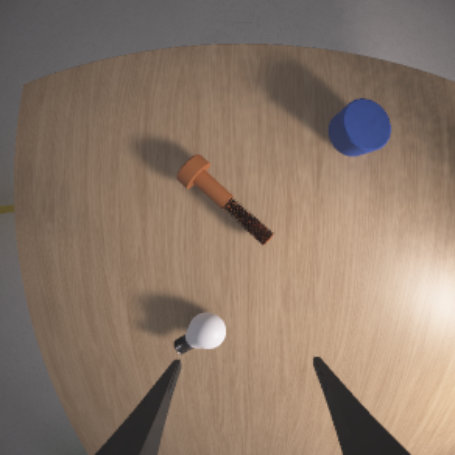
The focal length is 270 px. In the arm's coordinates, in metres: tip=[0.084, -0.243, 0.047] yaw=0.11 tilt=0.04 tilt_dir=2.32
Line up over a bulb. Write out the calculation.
Bulb: at (201, 334)
Where the gripper would land: (248, 299)
Offset right in the image ~ -0.042 m
Offset up in the image ~ -0.022 m
Image right, in the arm's axes = (cos(yaw), sin(yaw)) = (cos(0.11), sin(0.11)) = (0.994, 0.110)
Image up, in the arm's axes = (-sin(yaw), cos(yaw)) = (-0.110, 0.994)
Move = offset right * image right + offset up * image up = -0.042 * (0.994, 0.110) + (-0.022) * (-0.110, 0.994) = (-0.039, -0.026) m
New position = tip + move = (0.084, -0.243) + (-0.039, -0.026) = (0.045, -0.269) m
Distance to move = sqrt((-0.039)**2 + (-0.026)**2) = 0.047 m
Lined up to begin with (within 0.02 m)? 0.047 >= 0.02, so no
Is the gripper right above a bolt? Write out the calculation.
Bolt: at (220, 197)
Where the gripper would land: (248, 299)
Offset right in the image ~ -0.022 m
Offset up in the image ~ 0.100 m
Image right, in the arm's axes = (cos(yaw), sin(yaw)) = (cos(0.11), sin(0.11)) = (0.994, 0.110)
Image up, in the arm's axes = (-sin(yaw), cos(yaw)) = (-0.110, 0.994)
Move = offset right * image right + offset up * image up = -0.022 * (0.994, 0.110) + 0.100 * (-0.110, 0.994) = (-0.033, 0.097) m
New position = tip + move = (0.084, -0.243) + (-0.033, 0.097) = (0.051, -0.146) m
Distance to move = sqrt((-0.033)**2 + 0.097**2) = 0.102 m
Lined up (within 0.02 m)? 0.102 >= 0.02, so no
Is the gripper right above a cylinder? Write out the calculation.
Cylinder: at (360, 128)
Where the gripper would land: (248, 299)
Offset right in the image ~ 0.094 m
Offset up in the image ~ 0.158 m
Image right, in the arm's axes = (cos(yaw), sin(yaw)) = (cos(0.11), sin(0.11)) = (0.994, 0.110)
Image up, in the arm's axes = (-sin(yaw), cos(yaw)) = (-0.110, 0.994)
Move = offset right * image right + offset up * image up = 0.094 * (0.994, 0.110) + 0.158 * (-0.110, 0.994) = (0.076, 0.167) m
New position = tip + move = (0.084, -0.243) + (0.076, 0.167) = (0.160, -0.076) m
Distance to move = sqrt(0.076**2 + 0.167**2) = 0.183 m
Lined up (within 0.02 m)? 0.183 >= 0.02, so no
